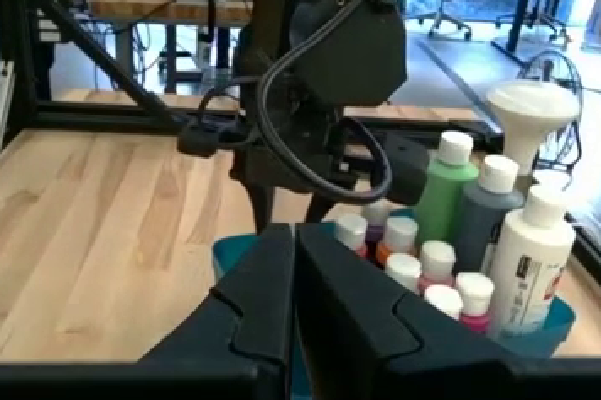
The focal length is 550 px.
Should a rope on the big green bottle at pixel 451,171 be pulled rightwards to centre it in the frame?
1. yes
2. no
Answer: 2
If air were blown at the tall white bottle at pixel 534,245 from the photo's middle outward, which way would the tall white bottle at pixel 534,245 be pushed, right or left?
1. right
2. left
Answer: 1
